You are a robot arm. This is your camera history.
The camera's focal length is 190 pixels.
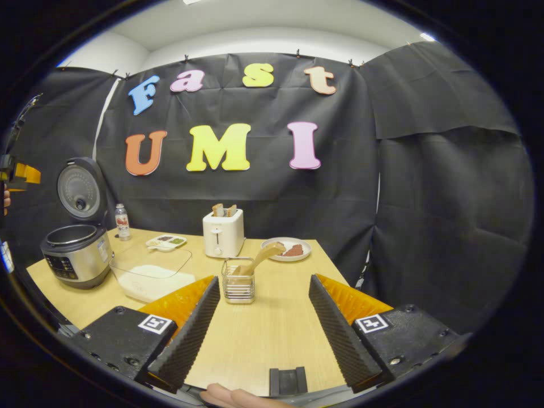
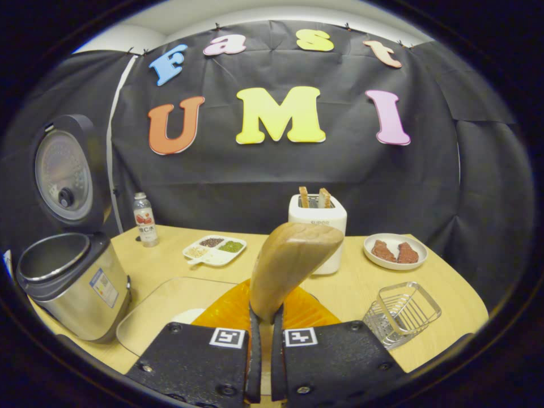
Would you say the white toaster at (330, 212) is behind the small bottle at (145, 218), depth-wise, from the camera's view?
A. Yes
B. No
B
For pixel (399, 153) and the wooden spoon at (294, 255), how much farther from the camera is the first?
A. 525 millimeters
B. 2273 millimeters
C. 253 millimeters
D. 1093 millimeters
A
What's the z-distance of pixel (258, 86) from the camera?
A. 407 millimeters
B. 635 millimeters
B
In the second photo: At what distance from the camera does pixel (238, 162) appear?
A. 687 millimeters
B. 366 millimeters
A
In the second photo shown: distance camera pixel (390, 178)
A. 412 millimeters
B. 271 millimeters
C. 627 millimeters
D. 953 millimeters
C
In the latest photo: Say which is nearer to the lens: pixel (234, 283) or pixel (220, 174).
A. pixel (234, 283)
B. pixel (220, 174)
A
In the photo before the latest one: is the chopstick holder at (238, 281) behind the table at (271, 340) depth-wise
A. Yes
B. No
A
